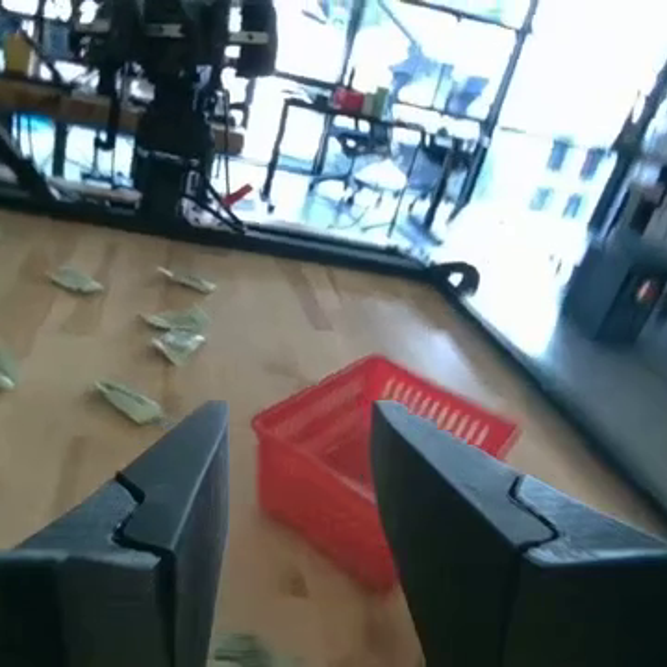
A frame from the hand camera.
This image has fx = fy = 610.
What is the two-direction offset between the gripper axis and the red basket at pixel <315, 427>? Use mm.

27 right and 137 down

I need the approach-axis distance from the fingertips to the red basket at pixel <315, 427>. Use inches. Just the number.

9.5

